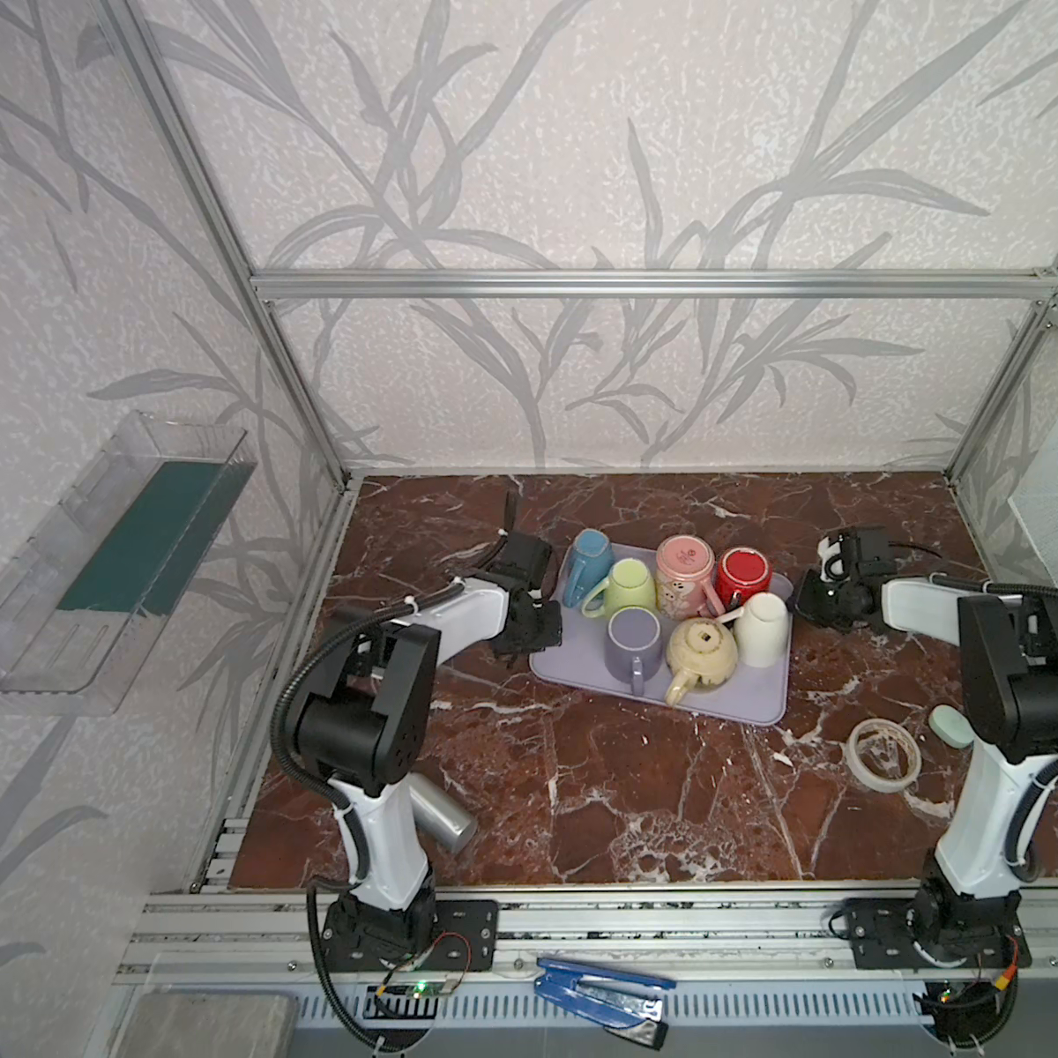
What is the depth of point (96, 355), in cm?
71.1
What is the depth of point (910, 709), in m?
0.940
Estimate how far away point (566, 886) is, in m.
0.793
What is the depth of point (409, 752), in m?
0.525
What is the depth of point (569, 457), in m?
1.258
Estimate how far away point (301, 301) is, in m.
1.009
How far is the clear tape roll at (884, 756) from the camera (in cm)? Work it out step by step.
Physical span ~ 10.2 cm
Edge pixels: (884, 718), (884, 793)
Span in the image = 793 - 718 = 75 px
Focal length ~ 650 px
Depth = focal length * physical span / span in the image = 650 * 10.2 / 75 = 88.4 cm
